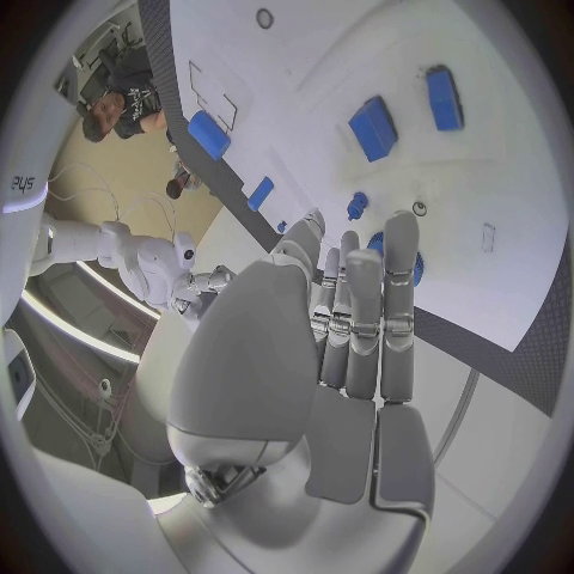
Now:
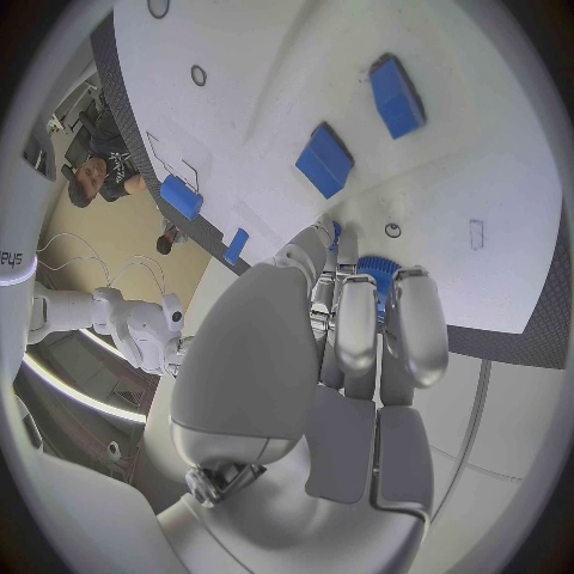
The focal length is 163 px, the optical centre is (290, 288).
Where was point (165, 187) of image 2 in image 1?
[194, 122]
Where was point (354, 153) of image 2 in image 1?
[399, 131]
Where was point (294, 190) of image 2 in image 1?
[334, 149]
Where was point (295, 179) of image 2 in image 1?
[338, 139]
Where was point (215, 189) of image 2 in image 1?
[249, 133]
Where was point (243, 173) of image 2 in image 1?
[284, 122]
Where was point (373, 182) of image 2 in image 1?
[411, 161]
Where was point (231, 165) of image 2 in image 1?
[273, 111]
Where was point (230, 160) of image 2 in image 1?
[273, 106]
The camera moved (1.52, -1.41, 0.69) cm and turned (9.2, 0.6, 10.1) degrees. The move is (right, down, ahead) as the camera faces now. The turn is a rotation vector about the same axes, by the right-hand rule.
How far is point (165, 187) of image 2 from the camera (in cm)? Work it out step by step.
Match in image 1: (194, 122)
Lens distortion: too large to triangulate
Estimated depth: about 16.8 cm
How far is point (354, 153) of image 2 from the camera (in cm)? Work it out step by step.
Match in image 1: (399, 131)
Lens distortion: too large to triangulate
Estimated depth: about 6.2 cm
